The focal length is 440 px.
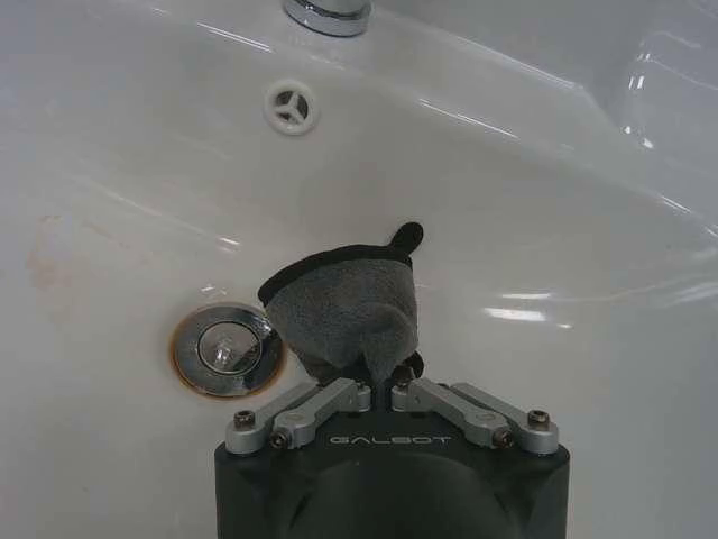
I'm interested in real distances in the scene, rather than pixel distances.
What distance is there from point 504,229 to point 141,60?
0.205 meters

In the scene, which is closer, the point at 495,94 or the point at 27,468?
the point at 27,468

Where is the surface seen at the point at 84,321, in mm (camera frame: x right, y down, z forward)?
(-138, 25, 223)

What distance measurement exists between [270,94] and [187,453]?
0.584 ft

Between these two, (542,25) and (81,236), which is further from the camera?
(542,25)

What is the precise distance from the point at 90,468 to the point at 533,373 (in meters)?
0.238

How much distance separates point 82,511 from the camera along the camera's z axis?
188 mm

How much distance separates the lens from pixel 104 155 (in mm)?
238

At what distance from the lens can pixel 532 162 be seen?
0.746 feet

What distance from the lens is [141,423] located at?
20.8cm

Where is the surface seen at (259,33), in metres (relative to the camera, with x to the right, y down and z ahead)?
(-0.046, -0.117, 0.212)

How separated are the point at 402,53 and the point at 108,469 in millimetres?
253

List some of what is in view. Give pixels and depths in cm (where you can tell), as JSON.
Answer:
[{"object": "drain", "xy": [226, 349], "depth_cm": 23.7}, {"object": "grey towel", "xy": [350, 309]}]

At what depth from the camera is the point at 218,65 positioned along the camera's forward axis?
8.39 inches

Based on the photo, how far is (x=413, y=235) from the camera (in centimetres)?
25.1

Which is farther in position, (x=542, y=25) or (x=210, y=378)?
(x=542, y=25)

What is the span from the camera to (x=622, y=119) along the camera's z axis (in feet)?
0.866

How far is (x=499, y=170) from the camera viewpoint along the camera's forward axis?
22.9 centimetres
